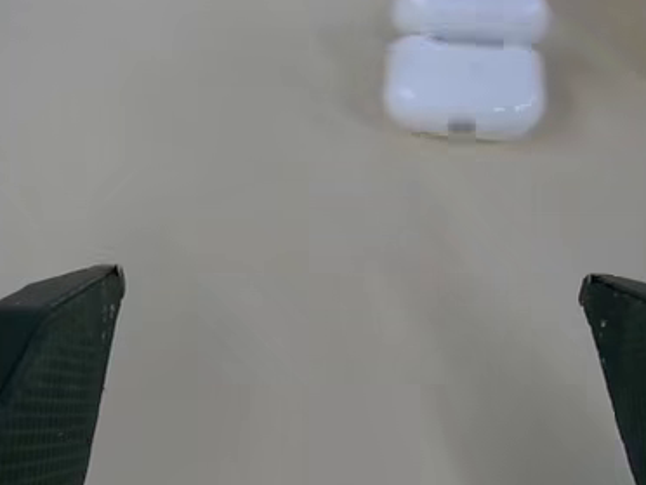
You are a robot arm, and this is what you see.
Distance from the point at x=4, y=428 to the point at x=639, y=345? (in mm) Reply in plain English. Straight line: 74 millimetres.
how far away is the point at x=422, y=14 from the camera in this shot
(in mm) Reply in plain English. The depth is 259 millimetres.
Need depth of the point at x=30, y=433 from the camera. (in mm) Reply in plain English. Maybe 68 millimetres.
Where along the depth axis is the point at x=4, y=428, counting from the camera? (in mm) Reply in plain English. It's 62 millimetres away.
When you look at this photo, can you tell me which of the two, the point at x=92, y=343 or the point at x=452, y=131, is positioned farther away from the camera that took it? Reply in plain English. Farther: the point at x=452, y=131
